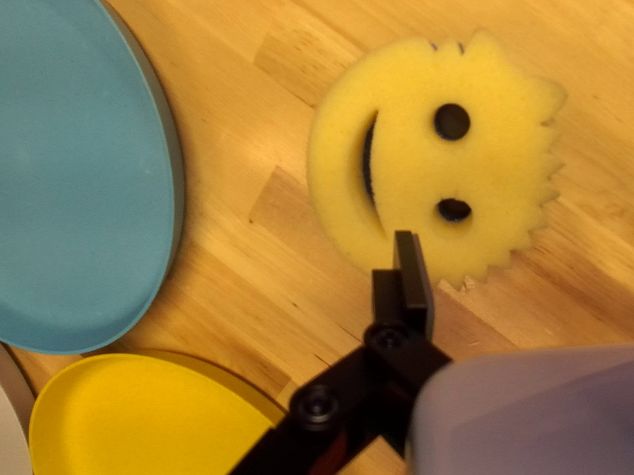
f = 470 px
3D dist the blue plate at (49, 176) to the yellow smiley sponge at (481, 166): 0.262 m.
depth at the yellow smiley sponge at (481, 166): 0.174 m.
the blue plate at (49, 176) distance from lens: 0.307 m.
est. distance pixel (238, 210) to pixel (458, 46): 0.146 m.
distance from camera to pixel (587, 108): 0.187 m.
foreground pick, pixel (238, 210) vs pixel (112, 289): Pixel (238, 210).
depth order pixel (275, 151) vs pixel (627, 239) - farther: Pixel (275, 151).
